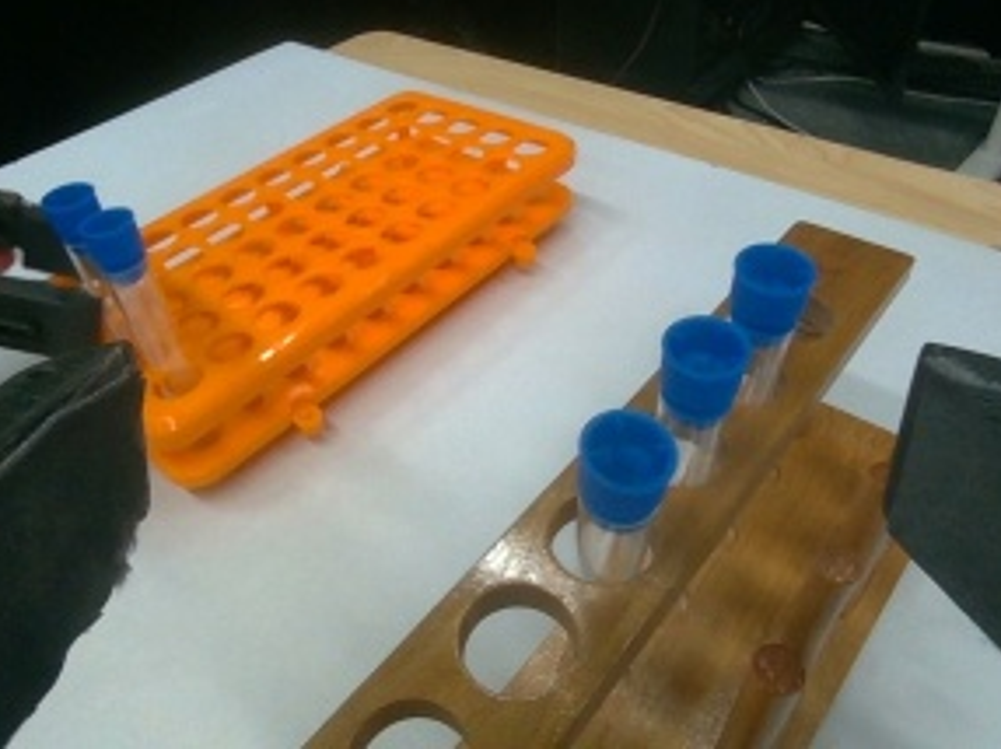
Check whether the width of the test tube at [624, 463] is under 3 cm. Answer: yes
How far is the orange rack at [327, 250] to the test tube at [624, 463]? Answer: 22.7 cm
